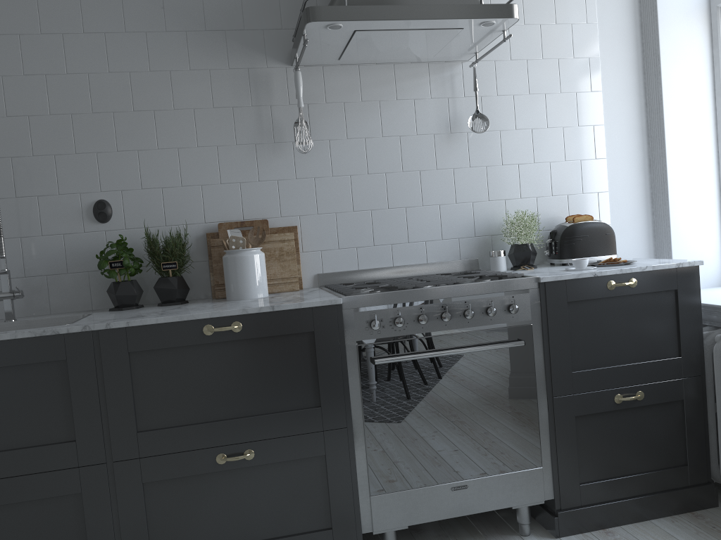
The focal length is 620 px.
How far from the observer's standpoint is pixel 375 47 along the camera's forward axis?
2615 mm

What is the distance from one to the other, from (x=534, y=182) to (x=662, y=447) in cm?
132

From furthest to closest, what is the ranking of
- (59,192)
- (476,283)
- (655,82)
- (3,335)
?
(655,82), (59,192), (476,283), (3,335)

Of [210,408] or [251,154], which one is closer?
[210,408]

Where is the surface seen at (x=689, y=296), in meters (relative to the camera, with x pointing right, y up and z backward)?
(1.34, -0.11, -2.55)

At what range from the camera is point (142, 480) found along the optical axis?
214 centimetres

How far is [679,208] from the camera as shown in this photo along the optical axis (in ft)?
10.3

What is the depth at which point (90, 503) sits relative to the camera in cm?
211

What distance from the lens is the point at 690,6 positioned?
3.10 meters

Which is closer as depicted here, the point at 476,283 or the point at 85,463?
the point at 85,463

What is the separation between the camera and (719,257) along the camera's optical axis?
3.18 meters

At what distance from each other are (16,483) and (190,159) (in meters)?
1.42

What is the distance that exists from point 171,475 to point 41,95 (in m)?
1.65

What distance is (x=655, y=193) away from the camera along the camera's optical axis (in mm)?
3176

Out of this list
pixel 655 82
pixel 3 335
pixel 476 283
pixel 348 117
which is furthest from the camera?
pixel 655 82

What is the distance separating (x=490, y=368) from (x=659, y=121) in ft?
5.44

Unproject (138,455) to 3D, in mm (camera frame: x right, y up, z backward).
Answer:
(-760, -637, -2136)

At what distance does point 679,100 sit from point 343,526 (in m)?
2.56

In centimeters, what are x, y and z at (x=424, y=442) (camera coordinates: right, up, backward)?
(24, -65, -235)

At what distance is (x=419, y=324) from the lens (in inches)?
91.8

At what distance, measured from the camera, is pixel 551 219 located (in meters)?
3.08

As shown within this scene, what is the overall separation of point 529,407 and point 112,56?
2249mm
